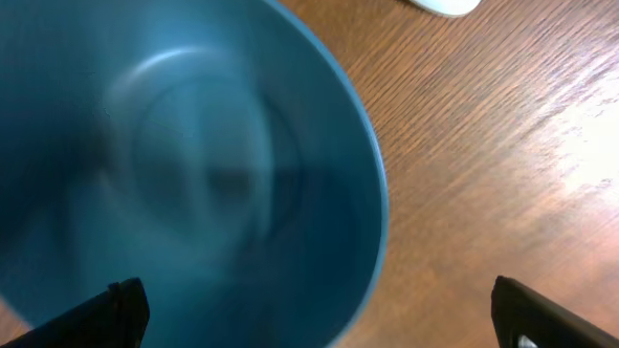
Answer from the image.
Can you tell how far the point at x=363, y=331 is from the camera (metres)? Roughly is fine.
0.20 metres
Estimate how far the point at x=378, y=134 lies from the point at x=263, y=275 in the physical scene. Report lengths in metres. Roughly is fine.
0.10 metres
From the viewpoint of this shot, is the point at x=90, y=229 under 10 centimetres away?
No
